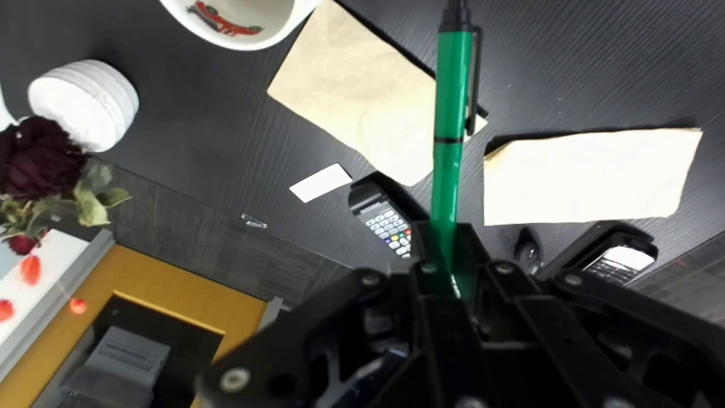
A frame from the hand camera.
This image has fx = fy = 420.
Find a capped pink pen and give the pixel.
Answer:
not in view
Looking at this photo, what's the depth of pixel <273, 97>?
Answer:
37.5 cm
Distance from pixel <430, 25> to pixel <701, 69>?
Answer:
19.5 cm
